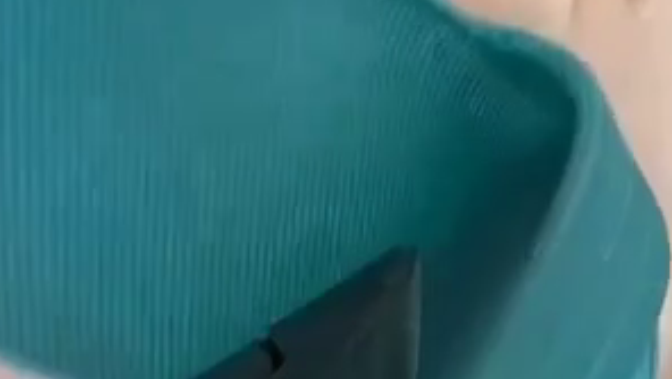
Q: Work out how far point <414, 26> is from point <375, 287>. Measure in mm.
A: Approx. 75 mm.
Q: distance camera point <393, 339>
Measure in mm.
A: Approx. 87 mm.
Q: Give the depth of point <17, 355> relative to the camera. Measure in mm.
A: Approx. 142 mm.
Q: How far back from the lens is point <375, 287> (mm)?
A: Approx. 91 mm.
